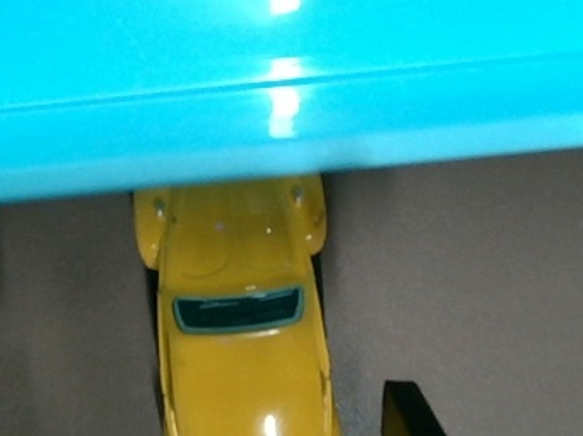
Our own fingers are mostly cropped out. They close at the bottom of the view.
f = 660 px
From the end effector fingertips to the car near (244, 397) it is 0.02 m.
